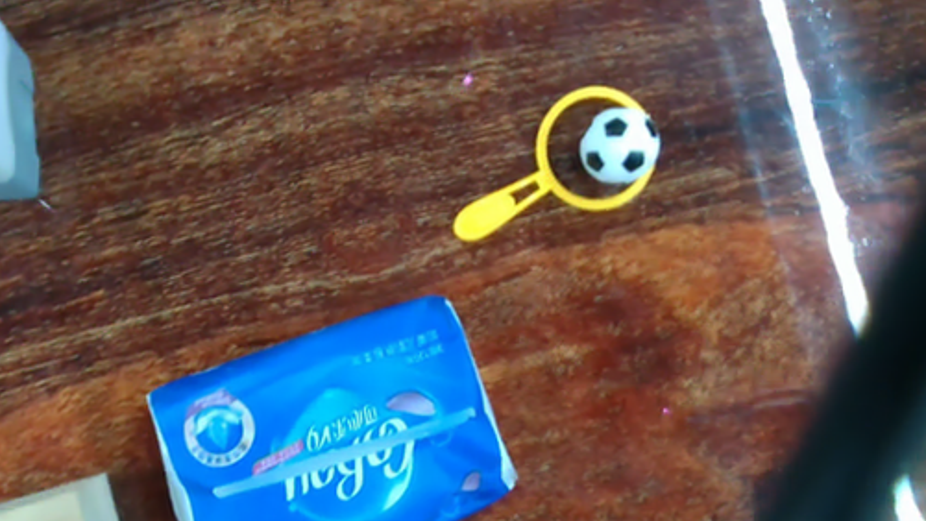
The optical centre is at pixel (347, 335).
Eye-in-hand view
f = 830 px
Operator: how far is the ball from the camera along each axis (x forward, y right, z down)? give three numbers in centimetres.
Robot: (38.7, 12.7, -9.1)
